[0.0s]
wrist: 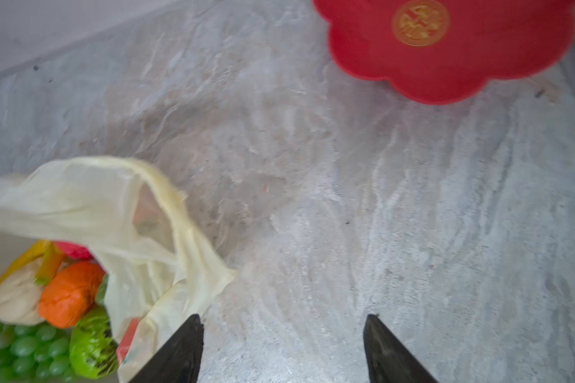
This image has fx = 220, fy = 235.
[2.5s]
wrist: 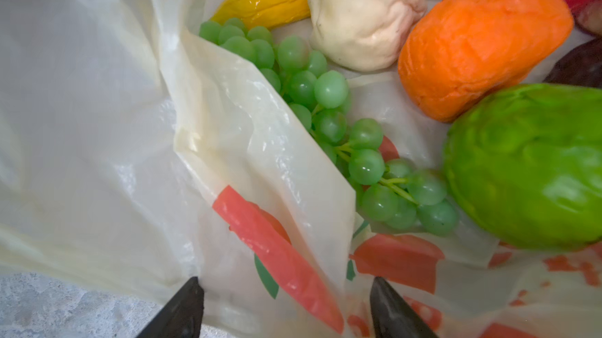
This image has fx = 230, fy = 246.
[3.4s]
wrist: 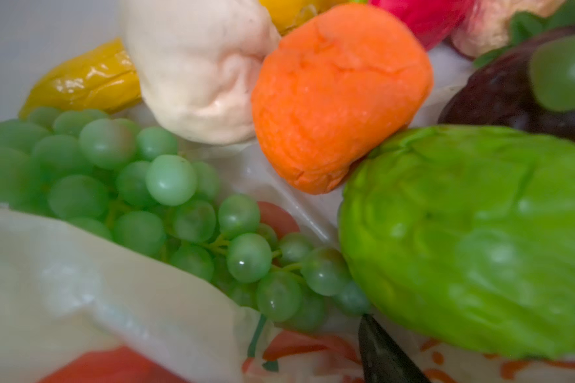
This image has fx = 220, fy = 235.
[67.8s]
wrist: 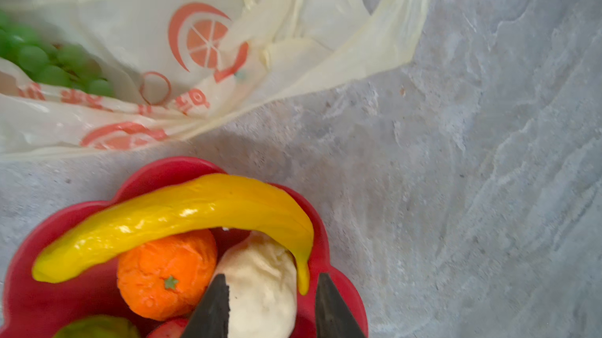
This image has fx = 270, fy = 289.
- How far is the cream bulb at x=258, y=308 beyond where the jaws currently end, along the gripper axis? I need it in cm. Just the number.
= 4.2
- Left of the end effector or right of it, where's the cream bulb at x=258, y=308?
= left
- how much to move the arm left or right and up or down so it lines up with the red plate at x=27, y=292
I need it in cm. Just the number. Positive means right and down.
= [-15.9, +7.4]
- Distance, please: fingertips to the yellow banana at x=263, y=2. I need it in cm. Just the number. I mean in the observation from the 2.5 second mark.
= 17.0
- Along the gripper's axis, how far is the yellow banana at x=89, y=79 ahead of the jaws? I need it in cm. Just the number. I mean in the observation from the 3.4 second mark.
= 7.9
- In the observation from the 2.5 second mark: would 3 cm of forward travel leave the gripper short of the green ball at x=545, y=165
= no
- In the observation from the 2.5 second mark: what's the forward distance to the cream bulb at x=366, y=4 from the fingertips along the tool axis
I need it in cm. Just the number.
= 8.1
